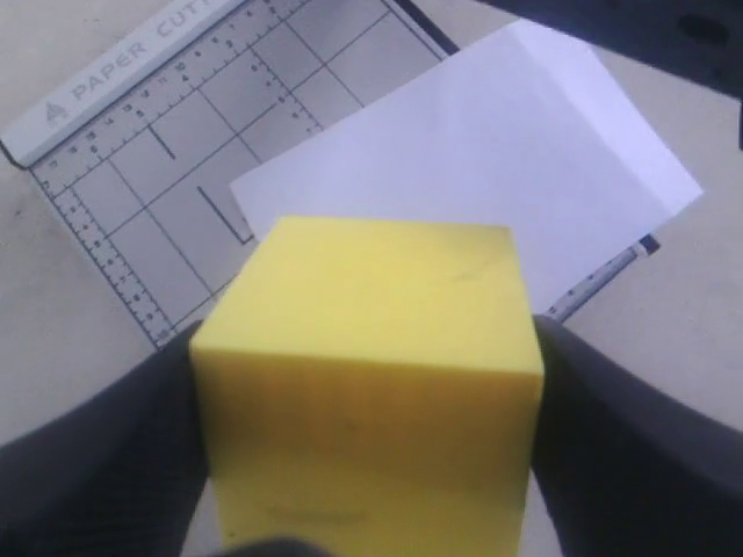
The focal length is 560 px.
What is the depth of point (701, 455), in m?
0.068
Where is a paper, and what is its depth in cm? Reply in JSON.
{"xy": [519, 136], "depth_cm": 24.2}
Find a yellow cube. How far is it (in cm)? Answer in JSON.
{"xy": [367, 360], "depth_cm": 9.6}
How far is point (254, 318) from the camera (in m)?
0.108
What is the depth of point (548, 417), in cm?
10.0
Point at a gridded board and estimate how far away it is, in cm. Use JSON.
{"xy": [137, 182], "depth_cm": 25.2}
